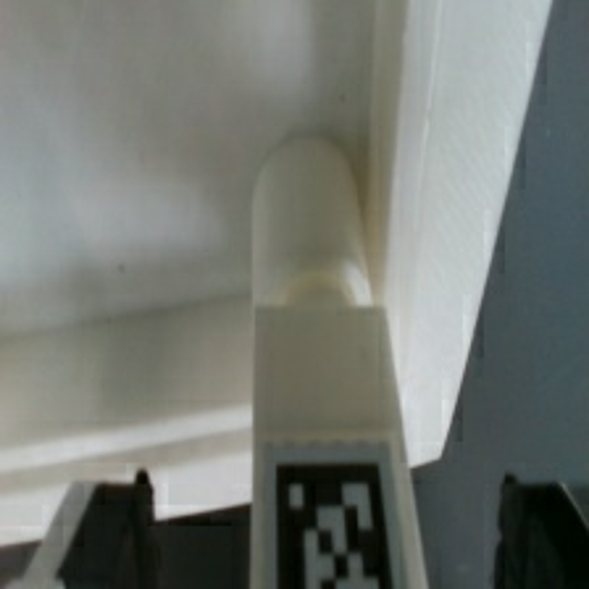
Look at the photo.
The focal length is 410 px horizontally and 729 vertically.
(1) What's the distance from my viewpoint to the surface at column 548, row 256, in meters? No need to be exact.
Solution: 0.15m
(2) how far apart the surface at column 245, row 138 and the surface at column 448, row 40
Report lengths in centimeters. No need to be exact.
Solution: 6cm
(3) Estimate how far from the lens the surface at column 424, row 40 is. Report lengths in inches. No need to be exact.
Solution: 3in
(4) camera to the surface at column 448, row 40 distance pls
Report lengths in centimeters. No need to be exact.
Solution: 8cm
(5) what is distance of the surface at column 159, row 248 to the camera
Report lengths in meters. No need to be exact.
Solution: 0.14m
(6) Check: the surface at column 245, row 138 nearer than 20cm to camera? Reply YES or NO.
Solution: YES
